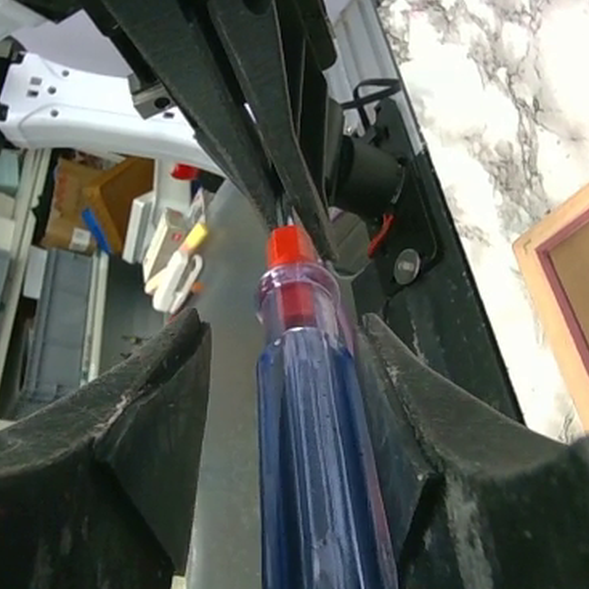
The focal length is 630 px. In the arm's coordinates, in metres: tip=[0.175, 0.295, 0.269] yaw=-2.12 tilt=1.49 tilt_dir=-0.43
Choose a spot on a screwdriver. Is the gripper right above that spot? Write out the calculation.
Screwdriver: at (326, 549)
Where the gripper would land: (280, 324)
Offset right in the picture ≈ 0.027 m
Offset up in the picture ≈ -0.052 m
Picture right, in the arm's axes = (cos(yaw), sin(yaw)) = (cos(-2.12), sin(-2.12)) = (-0.522, -0.853)
Picture up, in the arm's axes = (-sin(yaw), cos(yaw)) = (0.853, -0.522)
Move = offset right × picture right + offset up × picture up = 0.027 × (-0.522, -0.853) + (-0.052) × (0.853, -0.522) = (-0.058, 0.004) m
Goal = tip + move = (0.175, 0.295) + (-0.058, 0.004) = (0.117, 0.299) m
Distance to move = √((-0.058)² + 0.004²) = 0.058 m
Lined up (within 0.02 m)? 0.058 ≥ 0.02, so no
